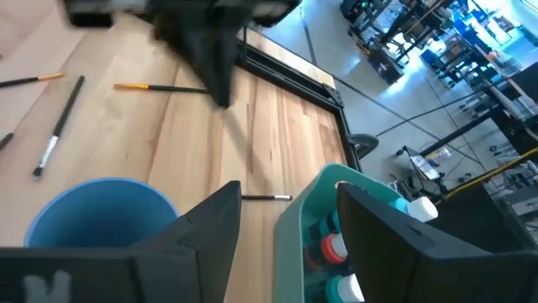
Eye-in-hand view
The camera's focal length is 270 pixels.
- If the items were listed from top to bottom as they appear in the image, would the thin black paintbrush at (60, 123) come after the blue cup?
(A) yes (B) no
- B
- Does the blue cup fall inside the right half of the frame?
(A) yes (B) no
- B
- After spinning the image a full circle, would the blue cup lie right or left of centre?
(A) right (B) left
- B
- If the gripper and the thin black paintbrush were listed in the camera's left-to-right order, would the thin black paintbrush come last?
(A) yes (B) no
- B
